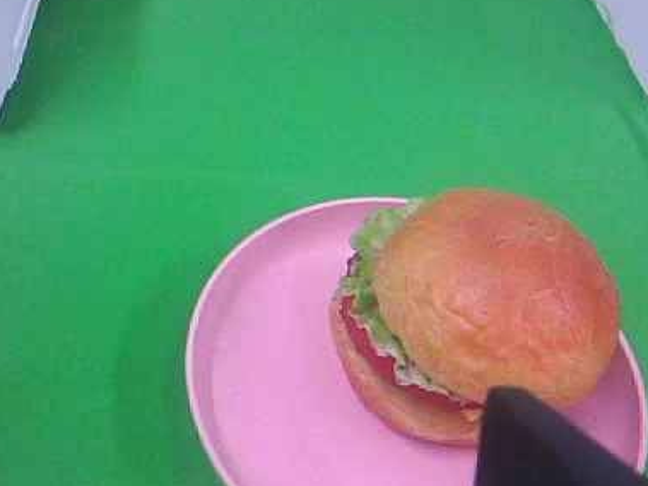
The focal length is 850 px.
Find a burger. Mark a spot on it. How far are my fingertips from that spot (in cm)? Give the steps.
Where the fingertips would meet: at (243, 438), depth ≈ 12.0 cm
Burger: at (471, 291), depth ≈ 33.1 cm
Forward = object depth - fingertip depth = 33.1 - 12.0 = 21.1 cm
Right of the fingertips ≈ 8.8 cm
Down from the fingertips ≈ -0.2 cm
Total distance = √(forward² + right² + down²) = √(21.1² + 8.8² + (-0.2)²) = 22.9 cm
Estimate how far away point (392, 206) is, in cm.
44.2
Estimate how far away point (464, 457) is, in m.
0.375
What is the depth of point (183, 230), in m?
0.477
